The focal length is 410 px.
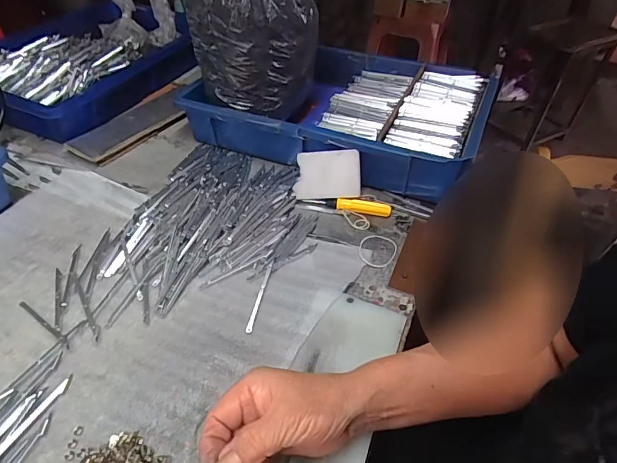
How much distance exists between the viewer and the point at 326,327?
0.395 m

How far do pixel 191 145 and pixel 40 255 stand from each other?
27.1 cm

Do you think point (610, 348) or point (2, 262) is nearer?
point (610, 348)

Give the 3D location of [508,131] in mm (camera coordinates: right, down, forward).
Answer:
(795, -399, 1659)

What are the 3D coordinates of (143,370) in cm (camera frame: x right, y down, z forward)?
(-14.9, 12.5, 36.9)

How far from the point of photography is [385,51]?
4.914 ft

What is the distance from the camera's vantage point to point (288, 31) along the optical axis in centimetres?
53.6

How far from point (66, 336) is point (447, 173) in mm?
449

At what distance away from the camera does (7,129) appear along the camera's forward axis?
63.2cm

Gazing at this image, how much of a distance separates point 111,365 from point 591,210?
1.474m

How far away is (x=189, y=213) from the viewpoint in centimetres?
49.5

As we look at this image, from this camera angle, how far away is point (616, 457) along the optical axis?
20.8 centimetres

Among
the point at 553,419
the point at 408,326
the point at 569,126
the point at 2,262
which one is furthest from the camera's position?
the point at 569,126

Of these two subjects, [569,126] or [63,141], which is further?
[569,126]

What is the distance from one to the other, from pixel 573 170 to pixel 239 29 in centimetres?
64.4

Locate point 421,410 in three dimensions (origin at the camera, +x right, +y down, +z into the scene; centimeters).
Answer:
(8.4, 13.3, 31.0)

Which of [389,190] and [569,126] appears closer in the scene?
[389,190]

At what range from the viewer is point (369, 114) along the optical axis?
0.603 metres

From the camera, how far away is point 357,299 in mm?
427

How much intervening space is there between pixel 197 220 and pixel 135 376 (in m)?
0.186

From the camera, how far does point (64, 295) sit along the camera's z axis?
1.395 feet

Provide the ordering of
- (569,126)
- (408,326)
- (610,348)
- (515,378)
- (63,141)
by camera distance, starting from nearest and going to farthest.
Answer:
1. (610,348)
2. (515,378)
3. (408,326)
4. (63,141)
5. (569,126)

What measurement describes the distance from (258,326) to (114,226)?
0.232 metres
